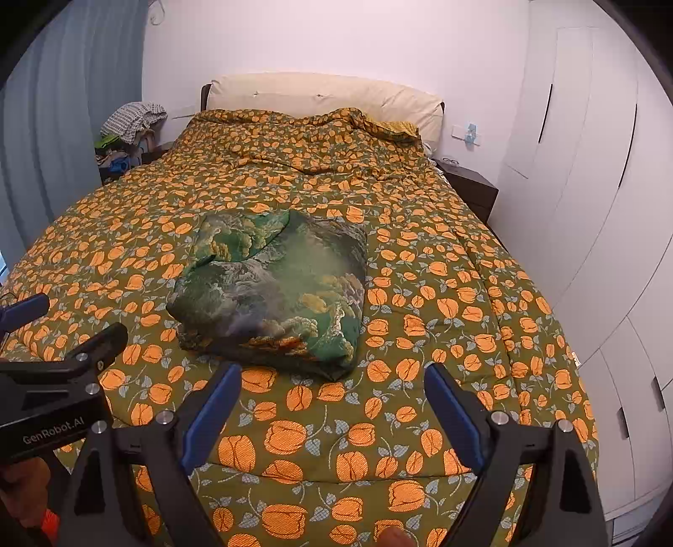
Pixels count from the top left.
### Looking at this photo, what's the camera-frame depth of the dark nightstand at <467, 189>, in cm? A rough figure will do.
144 cm.

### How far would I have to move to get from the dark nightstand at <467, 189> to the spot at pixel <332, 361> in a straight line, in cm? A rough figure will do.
162 cm.

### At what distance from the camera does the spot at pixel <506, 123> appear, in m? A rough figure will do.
1.32 m.

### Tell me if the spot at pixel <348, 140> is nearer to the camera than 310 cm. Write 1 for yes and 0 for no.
1

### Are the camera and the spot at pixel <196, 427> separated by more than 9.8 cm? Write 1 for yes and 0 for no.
0

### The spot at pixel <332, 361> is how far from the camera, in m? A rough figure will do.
0.32 m.

